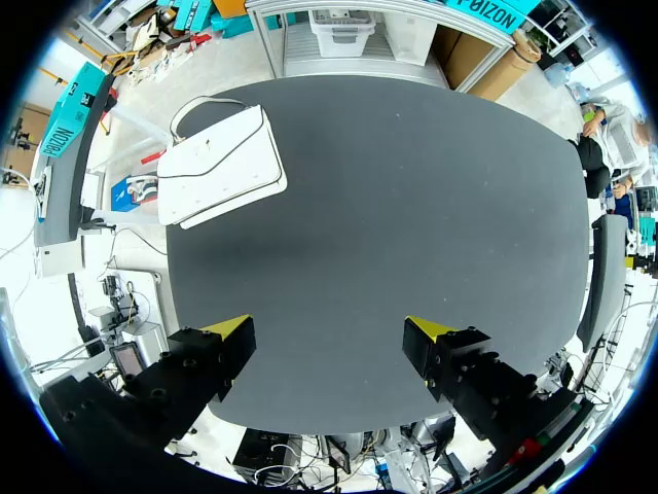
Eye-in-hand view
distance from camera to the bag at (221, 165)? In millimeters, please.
251 mm
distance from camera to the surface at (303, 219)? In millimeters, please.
313 mm
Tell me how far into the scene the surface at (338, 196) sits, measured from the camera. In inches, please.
12.3 in
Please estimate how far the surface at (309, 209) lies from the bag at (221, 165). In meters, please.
0.142 m
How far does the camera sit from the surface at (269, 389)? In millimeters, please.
326 mm
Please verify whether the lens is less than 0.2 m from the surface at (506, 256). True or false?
false
